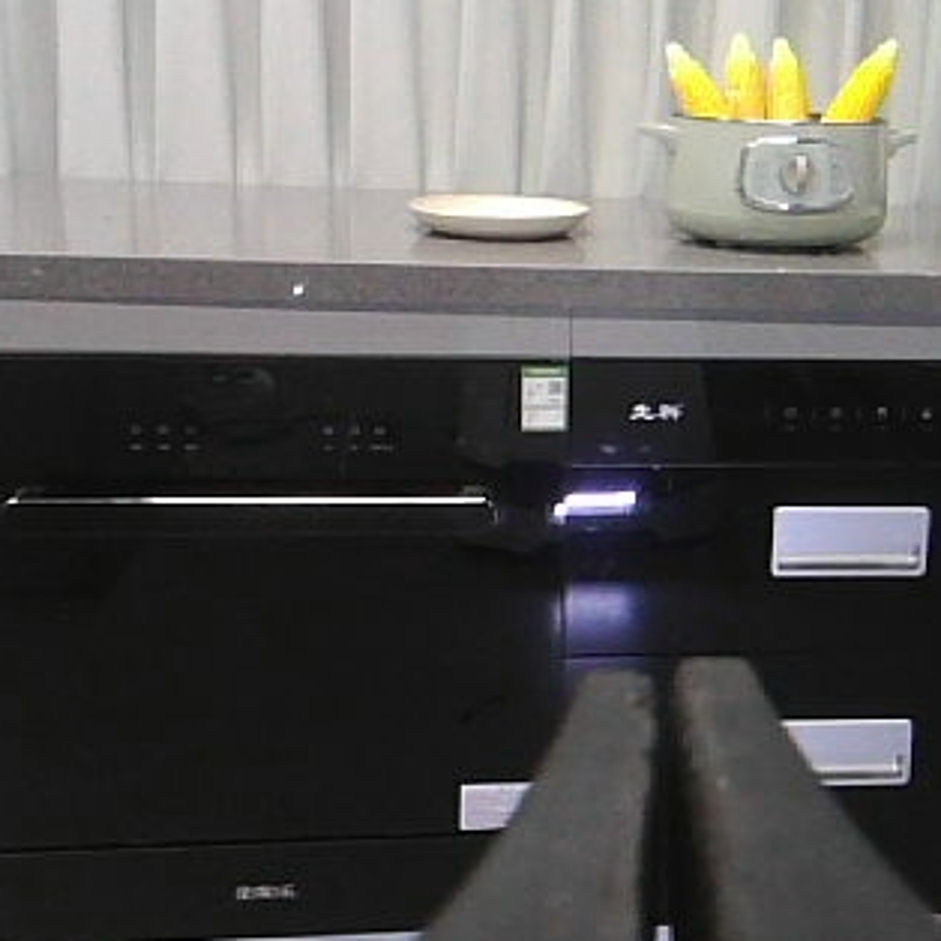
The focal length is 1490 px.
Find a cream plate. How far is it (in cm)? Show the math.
Location: (495, 211)
Endpoints: (415, 218), (585, 218)
Apparent span = 585 - 415 = 170 px
True span: about 17.9 cm
Distance = focal length * true span / apparent span = 1490 * 17.9 / 170 = 156.9 cm
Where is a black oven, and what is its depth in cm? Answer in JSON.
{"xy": [244, 633], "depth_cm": 146.3}
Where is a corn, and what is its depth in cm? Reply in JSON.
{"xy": [780, 73], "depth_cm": 168.1}
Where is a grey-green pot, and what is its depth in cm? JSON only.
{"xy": [774, 187], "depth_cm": 150.5}
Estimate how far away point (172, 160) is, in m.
1.971
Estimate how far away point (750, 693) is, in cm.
11.0
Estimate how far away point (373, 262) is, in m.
1.393
